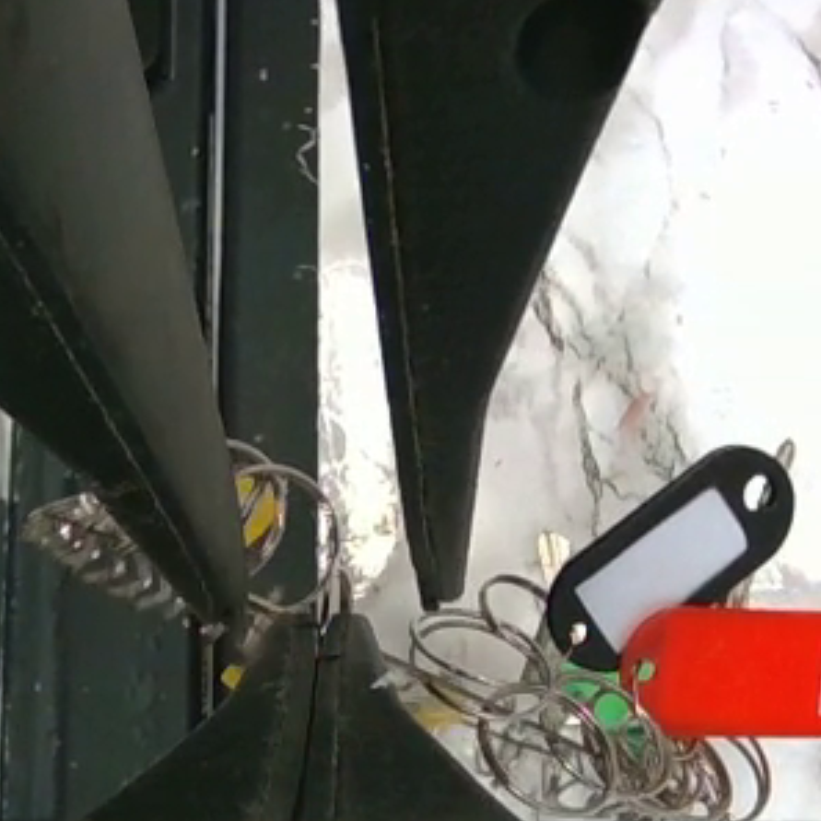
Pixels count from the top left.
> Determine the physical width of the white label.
1.3 centimetres
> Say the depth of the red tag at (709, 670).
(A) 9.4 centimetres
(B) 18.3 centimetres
B
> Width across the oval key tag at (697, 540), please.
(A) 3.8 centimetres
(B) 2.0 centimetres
B
